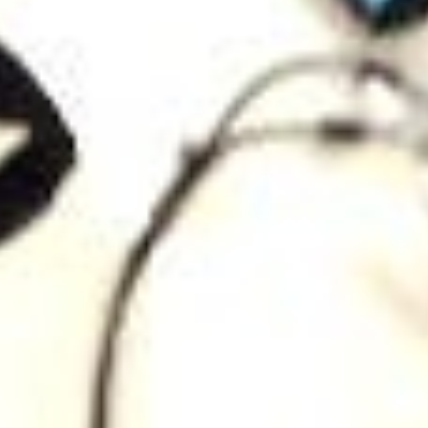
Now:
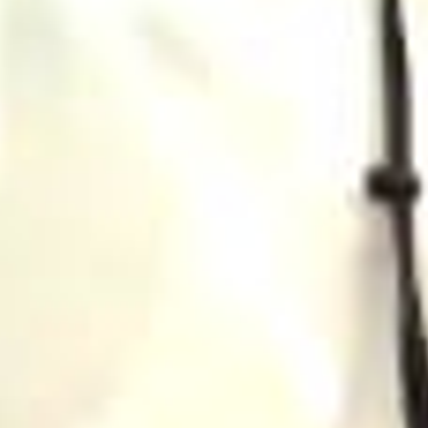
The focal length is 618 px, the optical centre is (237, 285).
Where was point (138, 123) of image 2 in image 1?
out of view
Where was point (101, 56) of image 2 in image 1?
out of view
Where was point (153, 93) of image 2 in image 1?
out of view
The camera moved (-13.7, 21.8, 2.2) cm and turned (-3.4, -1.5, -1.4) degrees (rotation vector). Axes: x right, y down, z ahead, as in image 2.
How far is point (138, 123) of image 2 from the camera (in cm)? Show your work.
Same point in image 1: out of view, so can't triangulate
Estimated depth: about 15.7 cm
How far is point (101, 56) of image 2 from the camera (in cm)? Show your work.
Same point in image 1: out of view, so can't triangulate
Estimated depth: about 15.8 cm
